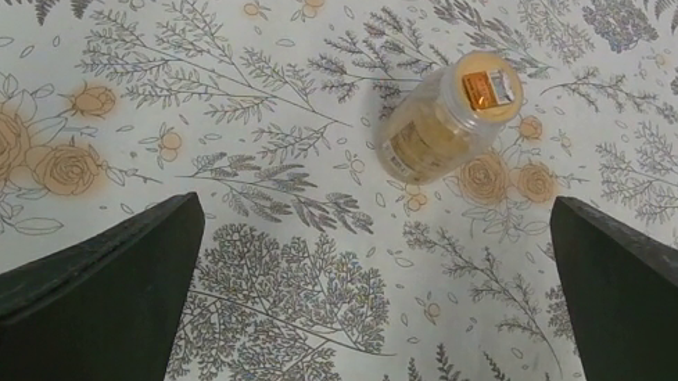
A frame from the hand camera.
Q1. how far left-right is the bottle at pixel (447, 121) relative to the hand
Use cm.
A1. 3.3 cm to the right.

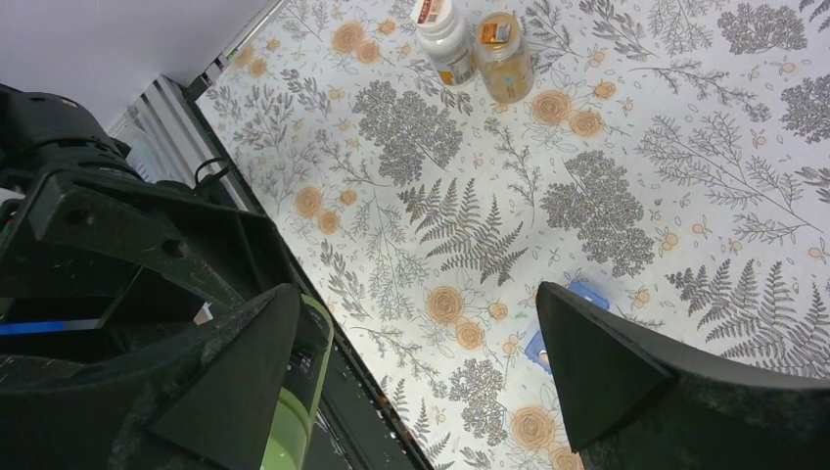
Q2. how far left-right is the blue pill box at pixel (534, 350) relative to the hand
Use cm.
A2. 11.4 cm to the right.

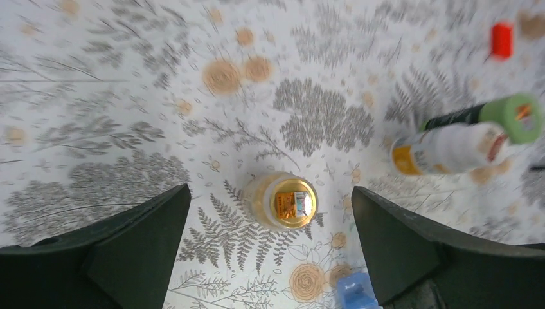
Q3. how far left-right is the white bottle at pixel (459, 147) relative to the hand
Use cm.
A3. 17.3 cm to the right.

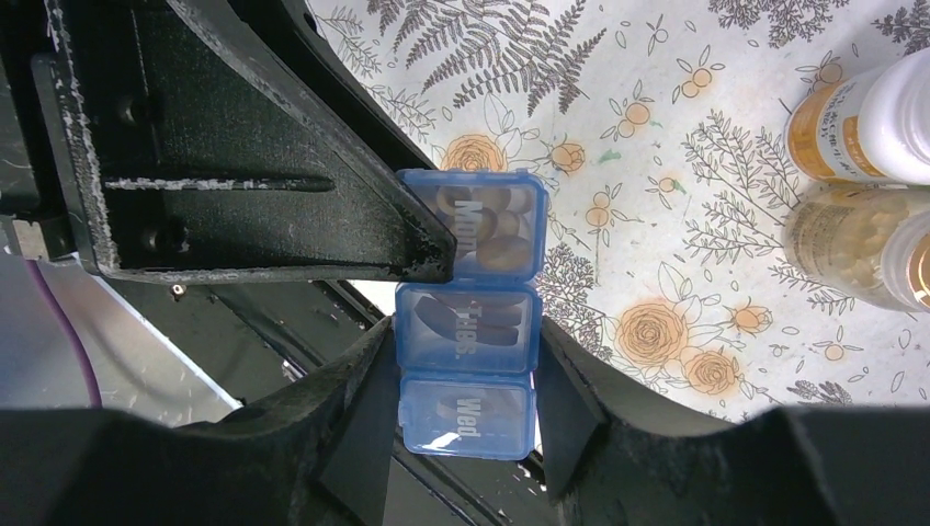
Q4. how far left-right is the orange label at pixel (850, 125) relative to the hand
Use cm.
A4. 15.1 cm to the right.

